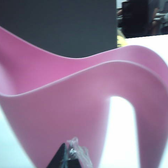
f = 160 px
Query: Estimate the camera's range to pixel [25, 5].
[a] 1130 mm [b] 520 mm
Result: [b] 520 mm
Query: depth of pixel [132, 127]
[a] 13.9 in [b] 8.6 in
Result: [a] 13.9 in
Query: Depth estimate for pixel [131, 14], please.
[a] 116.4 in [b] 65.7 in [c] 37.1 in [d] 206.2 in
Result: [a] 116.4 in
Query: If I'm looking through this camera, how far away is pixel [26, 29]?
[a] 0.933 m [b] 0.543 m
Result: [b] 0.543 m
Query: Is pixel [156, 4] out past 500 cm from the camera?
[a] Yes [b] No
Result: [b] No
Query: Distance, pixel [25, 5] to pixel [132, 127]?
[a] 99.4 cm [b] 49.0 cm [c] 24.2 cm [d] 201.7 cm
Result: [b] 49.0 cm
